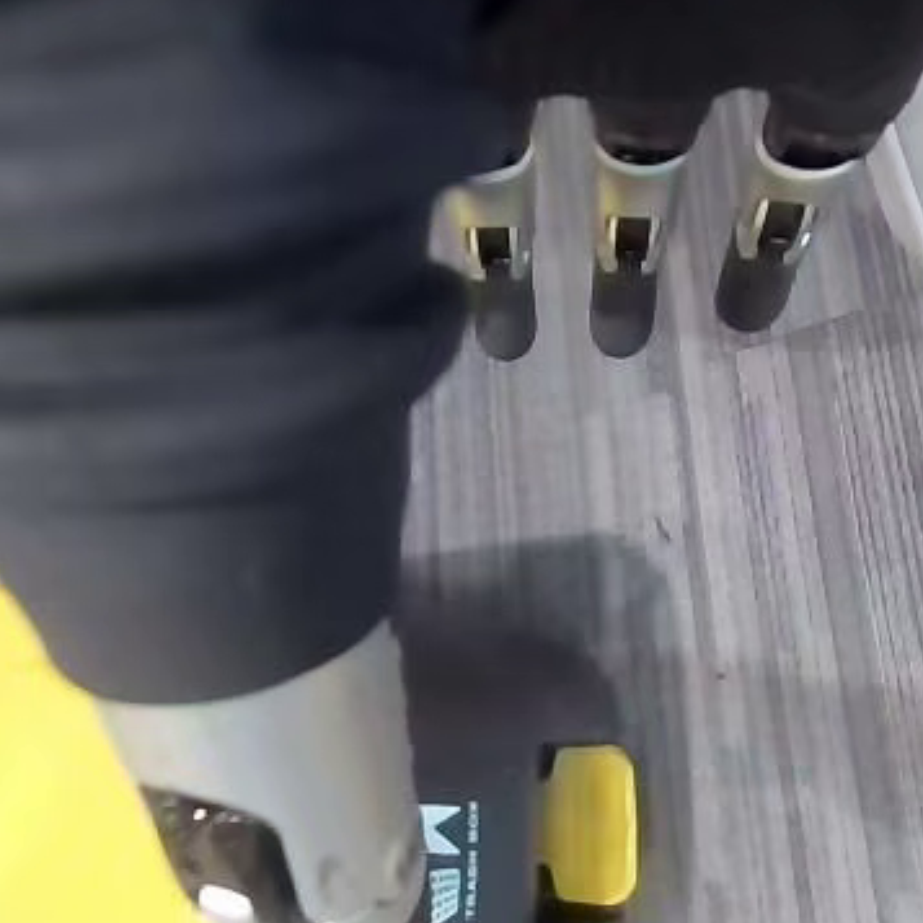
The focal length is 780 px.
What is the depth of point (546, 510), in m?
0.751
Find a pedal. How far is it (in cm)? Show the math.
Location: (598, 826)
Edge pixels: (589, 745), (589, 908)
Size in the image = 908 - 745 = 163 px
Real size ≈ 12.3 cm
Depth = focal length × real size / size in the image = 780 × 12.3 / 163 = 58.9 cm
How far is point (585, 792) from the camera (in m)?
0.622
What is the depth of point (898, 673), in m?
0.573
